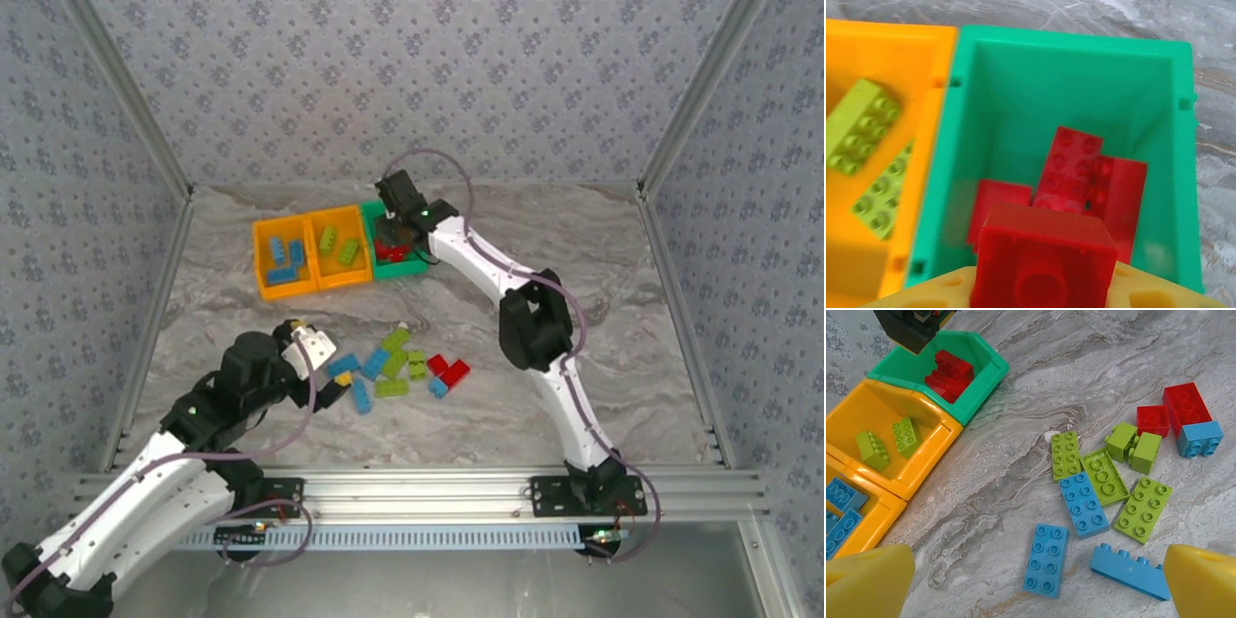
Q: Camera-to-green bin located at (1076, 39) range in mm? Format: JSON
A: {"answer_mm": 155}
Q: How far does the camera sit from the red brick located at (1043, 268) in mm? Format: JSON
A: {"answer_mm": 62}
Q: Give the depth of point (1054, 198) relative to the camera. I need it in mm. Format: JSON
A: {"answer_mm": 184}
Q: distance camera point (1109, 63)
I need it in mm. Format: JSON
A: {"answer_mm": 158}
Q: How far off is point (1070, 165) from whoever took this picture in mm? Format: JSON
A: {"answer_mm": 191}
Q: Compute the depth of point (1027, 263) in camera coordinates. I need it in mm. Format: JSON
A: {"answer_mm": 63}
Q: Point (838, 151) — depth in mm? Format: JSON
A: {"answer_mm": 198}
